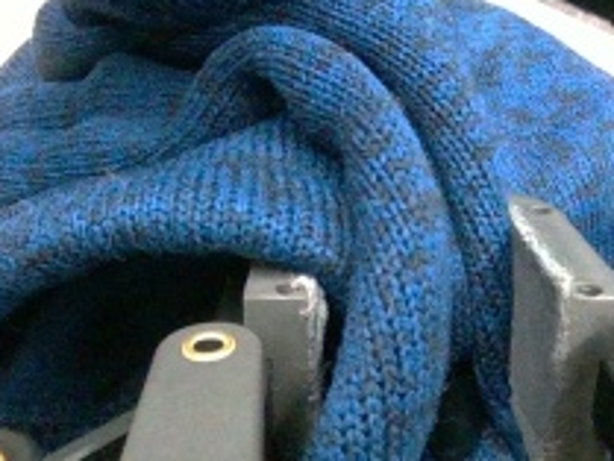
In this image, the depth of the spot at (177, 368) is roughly 69 mm.
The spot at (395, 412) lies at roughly 75 mm from the camera.
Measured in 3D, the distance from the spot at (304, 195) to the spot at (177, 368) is 29 mm.
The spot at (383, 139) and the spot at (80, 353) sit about 58 mm from each other.
